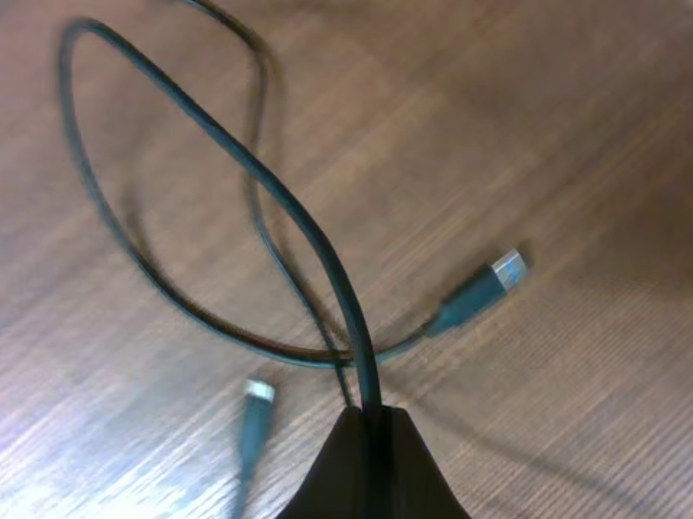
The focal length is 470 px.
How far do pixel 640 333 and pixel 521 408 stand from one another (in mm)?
58

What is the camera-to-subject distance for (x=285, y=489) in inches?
8.05

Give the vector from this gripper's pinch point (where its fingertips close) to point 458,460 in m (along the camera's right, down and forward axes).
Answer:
(0.041, 0.050, 0.098)

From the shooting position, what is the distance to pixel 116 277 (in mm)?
228

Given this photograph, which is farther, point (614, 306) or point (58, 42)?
point (58, 42)

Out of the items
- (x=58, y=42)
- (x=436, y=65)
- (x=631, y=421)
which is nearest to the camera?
(x=631, y=421)

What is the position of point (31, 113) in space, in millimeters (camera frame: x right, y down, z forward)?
(-159, -74, 246)

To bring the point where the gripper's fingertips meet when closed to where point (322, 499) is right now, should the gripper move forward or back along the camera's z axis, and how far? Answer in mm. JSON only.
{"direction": "back", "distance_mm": 35}

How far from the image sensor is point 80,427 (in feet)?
0.734

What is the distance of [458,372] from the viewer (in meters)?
0.196

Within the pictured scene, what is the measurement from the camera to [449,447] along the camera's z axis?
0.194m

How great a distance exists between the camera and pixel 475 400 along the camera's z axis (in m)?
0.194

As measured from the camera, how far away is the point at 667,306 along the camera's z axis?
18.4 centimetres

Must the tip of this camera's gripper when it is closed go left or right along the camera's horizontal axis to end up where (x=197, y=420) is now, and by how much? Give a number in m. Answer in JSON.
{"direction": "left", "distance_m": 0.073}

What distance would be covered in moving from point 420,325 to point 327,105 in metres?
0.109

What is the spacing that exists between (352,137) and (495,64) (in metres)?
0.072

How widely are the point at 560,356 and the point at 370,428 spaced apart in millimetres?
137

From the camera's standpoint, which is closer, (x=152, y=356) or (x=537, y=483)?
(x=537, y=483)

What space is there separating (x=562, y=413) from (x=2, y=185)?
0.937 feet

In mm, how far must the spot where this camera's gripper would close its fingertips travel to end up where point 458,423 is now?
113

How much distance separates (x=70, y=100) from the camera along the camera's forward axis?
24.2cm

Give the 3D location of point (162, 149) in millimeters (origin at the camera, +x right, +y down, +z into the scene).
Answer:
(-88, -53, 231)

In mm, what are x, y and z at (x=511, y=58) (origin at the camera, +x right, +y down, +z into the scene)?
(75, -91, 205)

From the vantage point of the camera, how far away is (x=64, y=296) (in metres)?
0.232

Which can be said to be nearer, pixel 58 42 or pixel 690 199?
pixel 690 199

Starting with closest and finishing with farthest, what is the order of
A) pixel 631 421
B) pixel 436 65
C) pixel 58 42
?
pixel 631 421 < pixel 436 65 < pixel 58 42

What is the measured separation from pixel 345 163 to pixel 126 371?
0.458 feet
